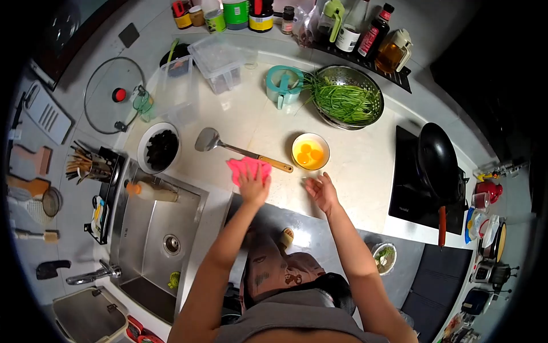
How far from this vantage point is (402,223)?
57.9 cm

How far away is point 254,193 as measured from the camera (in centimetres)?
53.8

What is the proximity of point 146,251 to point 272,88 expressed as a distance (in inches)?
39.05

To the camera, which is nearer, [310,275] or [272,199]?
[310,275]

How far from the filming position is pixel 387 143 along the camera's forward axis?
2.165 ft

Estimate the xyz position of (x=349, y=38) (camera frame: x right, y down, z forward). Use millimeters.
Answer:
(237, -416, 397)

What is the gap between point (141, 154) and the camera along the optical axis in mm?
538

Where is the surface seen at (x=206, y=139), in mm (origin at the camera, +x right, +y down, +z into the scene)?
(-255, -120, 622)

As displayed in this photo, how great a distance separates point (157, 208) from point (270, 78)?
0.823m

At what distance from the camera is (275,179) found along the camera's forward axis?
60.8cm

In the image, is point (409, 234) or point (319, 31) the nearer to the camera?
point (319, 31)

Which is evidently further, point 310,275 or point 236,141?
point 236,141

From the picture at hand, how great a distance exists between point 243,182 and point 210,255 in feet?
0.914

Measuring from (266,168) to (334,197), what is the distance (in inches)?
9.51

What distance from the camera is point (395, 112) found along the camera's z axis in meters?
0.698

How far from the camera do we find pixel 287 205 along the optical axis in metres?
0.581

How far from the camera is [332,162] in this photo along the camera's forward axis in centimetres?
62.0

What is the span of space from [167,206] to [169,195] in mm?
90

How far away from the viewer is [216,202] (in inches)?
22.41

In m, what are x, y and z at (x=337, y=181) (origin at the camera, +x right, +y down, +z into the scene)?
(0.228, 0.036, 0.608)

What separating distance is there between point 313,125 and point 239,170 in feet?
1.088
